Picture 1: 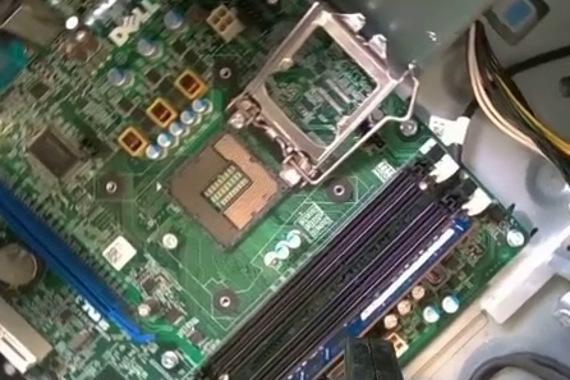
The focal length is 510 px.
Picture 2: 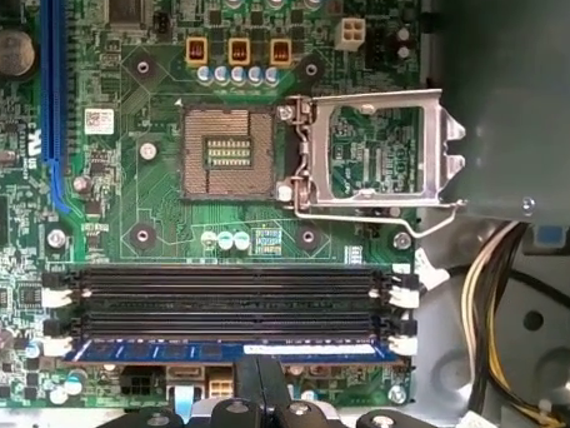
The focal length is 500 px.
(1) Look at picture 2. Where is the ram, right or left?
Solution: Left.
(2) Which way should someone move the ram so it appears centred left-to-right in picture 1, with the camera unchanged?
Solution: Left.
